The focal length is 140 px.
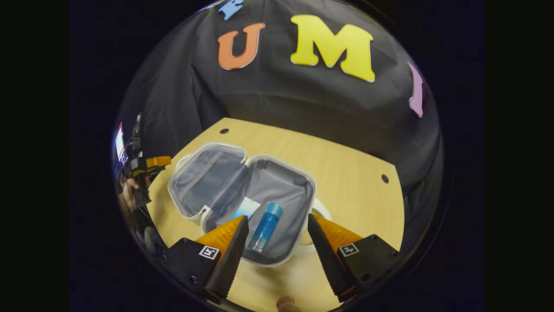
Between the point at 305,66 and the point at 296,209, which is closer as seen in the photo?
the point at 296,209

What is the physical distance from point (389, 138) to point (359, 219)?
1.565 feet

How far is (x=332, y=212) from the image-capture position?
36.4 centimetres

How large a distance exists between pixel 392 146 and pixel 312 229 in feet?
2.30

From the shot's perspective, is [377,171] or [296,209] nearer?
[296,209]

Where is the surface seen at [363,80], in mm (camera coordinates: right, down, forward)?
(354, -397, 375)

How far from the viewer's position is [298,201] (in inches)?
14.27

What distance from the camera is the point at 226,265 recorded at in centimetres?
6.7

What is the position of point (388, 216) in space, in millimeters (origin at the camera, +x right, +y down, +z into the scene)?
(377, 179, 332)

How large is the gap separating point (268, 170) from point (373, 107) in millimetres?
529

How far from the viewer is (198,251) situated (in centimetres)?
6.7

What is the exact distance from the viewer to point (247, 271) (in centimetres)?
25.1

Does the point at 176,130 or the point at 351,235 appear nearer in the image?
the point at 351,235

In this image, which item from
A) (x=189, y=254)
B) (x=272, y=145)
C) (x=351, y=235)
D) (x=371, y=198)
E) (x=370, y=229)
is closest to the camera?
(x=189, y=254)

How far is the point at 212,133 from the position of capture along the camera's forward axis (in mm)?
692

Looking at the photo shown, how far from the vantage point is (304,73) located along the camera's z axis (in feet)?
1.56

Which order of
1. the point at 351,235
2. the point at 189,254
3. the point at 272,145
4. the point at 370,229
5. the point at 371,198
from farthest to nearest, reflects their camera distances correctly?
the point at 272,145, the point at 371,198, the point at 370,229, the point at 351,235, the point at 189,254

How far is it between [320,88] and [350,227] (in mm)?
608

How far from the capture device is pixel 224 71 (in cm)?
60.4

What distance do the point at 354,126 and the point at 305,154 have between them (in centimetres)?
29.5

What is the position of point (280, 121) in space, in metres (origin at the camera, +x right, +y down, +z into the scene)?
(0.033, -0.295, 0.739)

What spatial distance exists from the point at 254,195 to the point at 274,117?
53.4 centimetres

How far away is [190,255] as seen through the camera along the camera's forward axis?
6.1 centimetres
